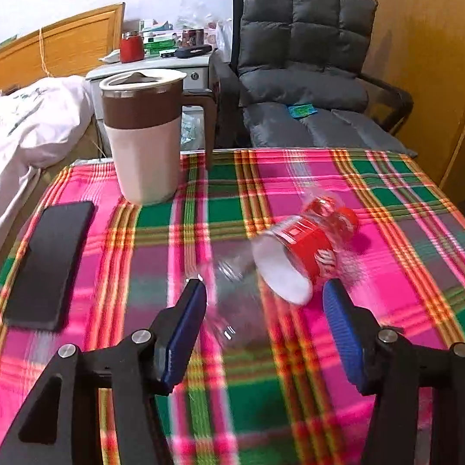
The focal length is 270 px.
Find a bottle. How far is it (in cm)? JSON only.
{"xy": [290, 260], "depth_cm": 17.0}
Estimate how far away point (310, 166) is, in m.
0.36
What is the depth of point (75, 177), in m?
0.30
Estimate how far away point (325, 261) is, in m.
0.18
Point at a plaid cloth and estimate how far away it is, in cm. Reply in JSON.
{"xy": [280, 407], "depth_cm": 14.0}
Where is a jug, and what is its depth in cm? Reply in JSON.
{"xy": [143, 102], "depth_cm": 20.3}
